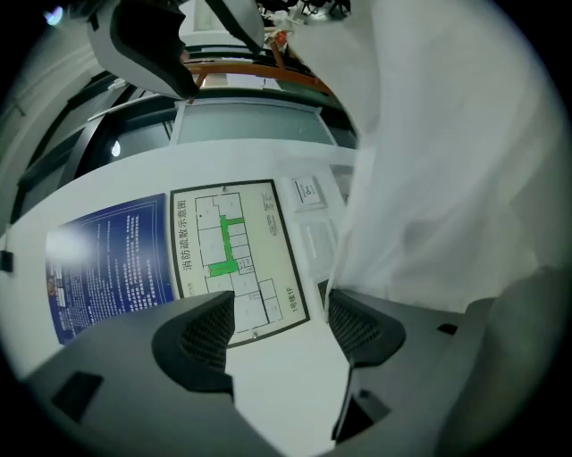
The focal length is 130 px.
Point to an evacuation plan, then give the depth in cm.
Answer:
(237, 254), 22.6 cm

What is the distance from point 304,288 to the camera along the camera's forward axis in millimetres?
245

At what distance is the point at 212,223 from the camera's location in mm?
225

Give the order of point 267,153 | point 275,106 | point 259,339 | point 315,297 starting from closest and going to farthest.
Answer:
point 259,339
point 315,297
point 267,153
point 275,106

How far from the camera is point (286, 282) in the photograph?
0.784 feet

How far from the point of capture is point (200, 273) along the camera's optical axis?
19.7cm

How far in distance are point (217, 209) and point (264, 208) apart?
0.089m

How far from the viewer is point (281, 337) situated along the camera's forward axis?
207 millimetres

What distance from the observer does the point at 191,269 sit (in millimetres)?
194

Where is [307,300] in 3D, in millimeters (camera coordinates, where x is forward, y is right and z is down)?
(241, 42, 143)

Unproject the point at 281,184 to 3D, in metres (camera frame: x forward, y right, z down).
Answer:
(0.292, -0.011, -0.094)

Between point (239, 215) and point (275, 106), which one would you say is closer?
point (239, 215)

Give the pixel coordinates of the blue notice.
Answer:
[112,269]

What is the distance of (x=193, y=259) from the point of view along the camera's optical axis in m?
0.199

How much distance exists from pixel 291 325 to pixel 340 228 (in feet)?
0.764

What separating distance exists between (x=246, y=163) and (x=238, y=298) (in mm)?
276

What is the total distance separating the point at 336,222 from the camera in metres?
0.311

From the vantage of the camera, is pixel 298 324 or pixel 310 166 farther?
pixel 310 166

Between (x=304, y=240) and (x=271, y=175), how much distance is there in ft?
0.531
